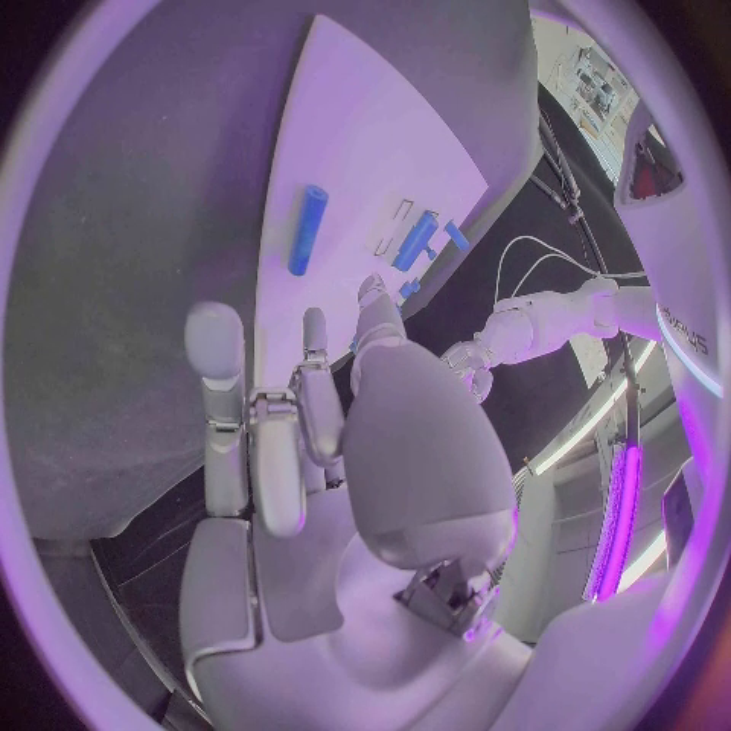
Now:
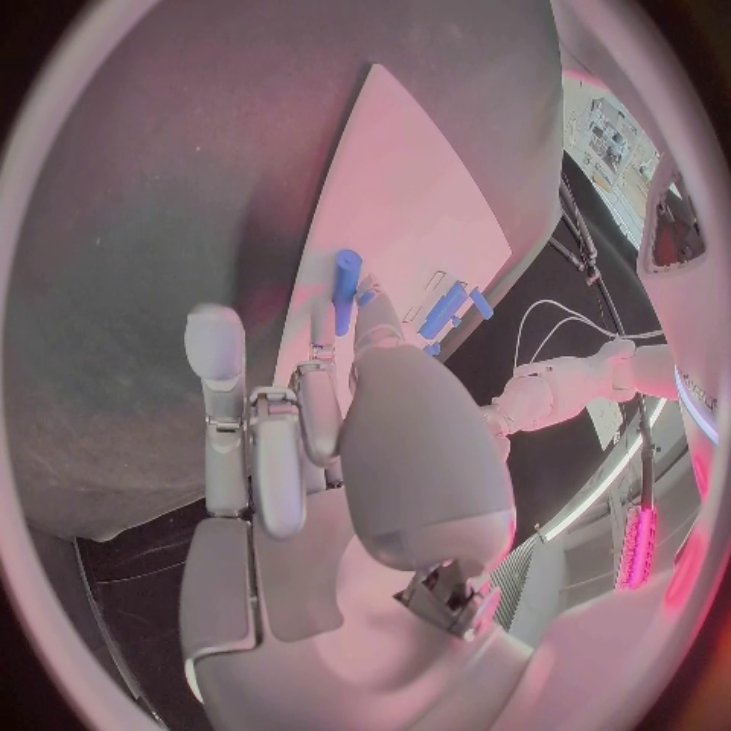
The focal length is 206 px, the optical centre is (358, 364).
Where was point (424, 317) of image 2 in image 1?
[396, 249]
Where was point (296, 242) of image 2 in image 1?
[260, 186]
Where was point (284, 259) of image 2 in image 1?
[250, 203]
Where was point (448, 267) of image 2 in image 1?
[415, 196]
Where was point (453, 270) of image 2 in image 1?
[420, 199]
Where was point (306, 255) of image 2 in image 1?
[271, 196]
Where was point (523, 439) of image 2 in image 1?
[505, 371]
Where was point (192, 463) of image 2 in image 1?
[186, 428]
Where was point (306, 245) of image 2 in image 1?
[270, 187]
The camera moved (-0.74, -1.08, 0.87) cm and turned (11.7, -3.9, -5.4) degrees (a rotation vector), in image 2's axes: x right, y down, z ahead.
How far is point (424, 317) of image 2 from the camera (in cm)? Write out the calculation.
Same point in image 1: (396, 249)
Lens distortion: too large to triangulate
Depth by eye ≈ 21.1 cm
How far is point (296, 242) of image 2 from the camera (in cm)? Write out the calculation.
Same point in image 1: (260, 186)
Lens distortion: too large to triangulate
Depth by eye ≈ 9.1 cm
